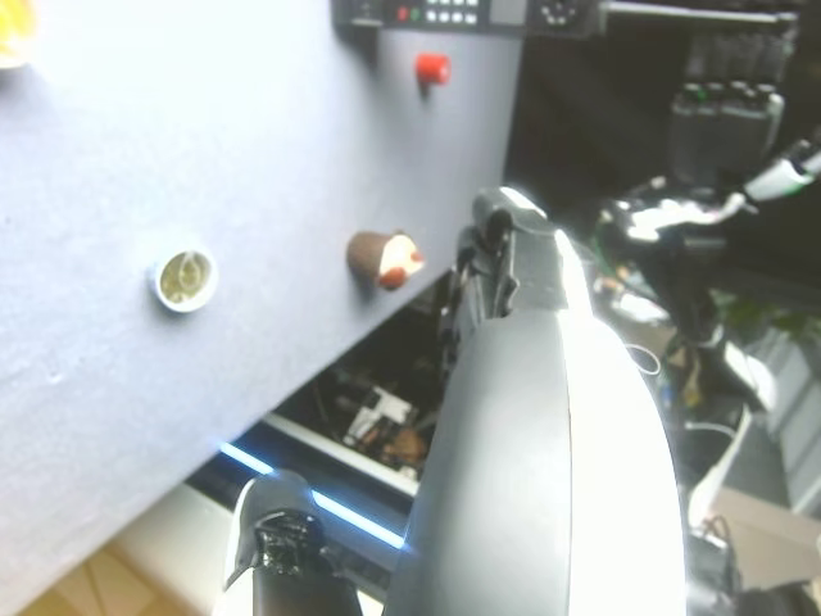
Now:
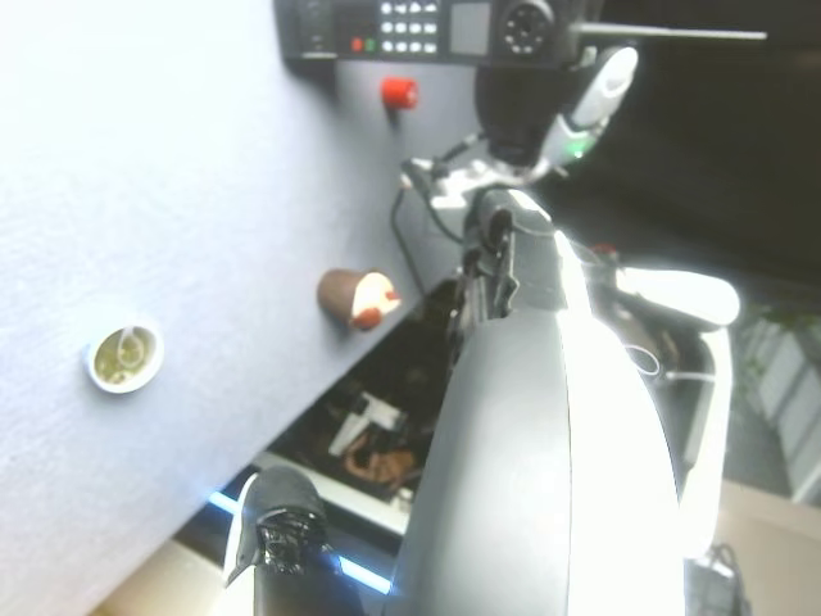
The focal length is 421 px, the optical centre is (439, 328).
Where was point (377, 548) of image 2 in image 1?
[389, 507]
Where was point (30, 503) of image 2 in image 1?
[91, 404]
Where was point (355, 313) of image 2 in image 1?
[382, 272]
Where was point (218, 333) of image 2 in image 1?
[260, 275]
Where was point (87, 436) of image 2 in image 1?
[144, 351]
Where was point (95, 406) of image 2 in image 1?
[154, 322]
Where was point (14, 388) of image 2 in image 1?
[90, 294]
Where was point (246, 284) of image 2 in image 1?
[287, 232]
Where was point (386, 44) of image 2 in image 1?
[430, 14]
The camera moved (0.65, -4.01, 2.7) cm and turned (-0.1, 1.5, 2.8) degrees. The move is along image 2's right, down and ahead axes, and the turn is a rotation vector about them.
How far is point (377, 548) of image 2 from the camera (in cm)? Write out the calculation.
Same point in image 1: (389, 507)
Lens distortion: small
Corrected for the turn = (389, 507) rotated by (0.1, -1.5, -2.8) degrees = (387, 509)
Shift in y = 509 - 548 = -39 px
Pixels from centre = 509 - 328 = 181 px
Depth = (focal length * move down - pixels from centre * move ahead) / shift = (421 * (-4.01) - 181 * 2.7) / (-39) = (-1688.21 - 488.7) / (-39) = -2176.91 / (-39) = 55.8 cm
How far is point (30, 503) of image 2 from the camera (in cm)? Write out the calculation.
Same point in image 1: (91, 404)
Lens distortion: too large to triangulate
Depth by eye ≈ 22.9 cm
